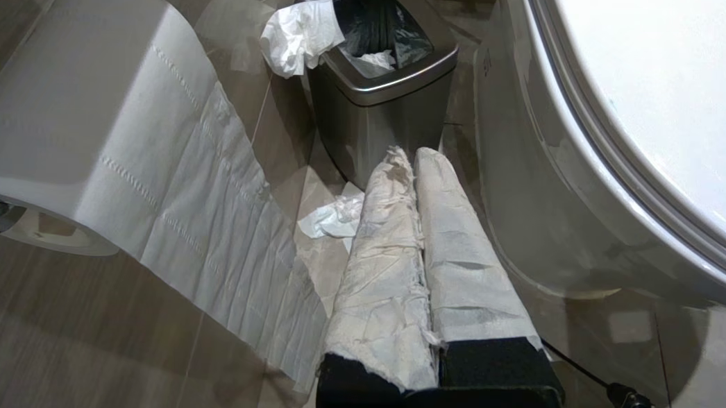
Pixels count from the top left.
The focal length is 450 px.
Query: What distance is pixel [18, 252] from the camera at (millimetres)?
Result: Roughly 231mm from the viewpoint.
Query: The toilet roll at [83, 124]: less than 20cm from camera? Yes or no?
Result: Yes
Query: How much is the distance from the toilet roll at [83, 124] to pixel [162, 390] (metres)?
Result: About 0.321m.
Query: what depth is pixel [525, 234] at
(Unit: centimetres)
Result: It's 63.7cm away.
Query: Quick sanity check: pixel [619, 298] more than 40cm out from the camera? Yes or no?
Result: Yes
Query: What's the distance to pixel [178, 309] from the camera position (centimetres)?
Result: 41.4cm, roughly.
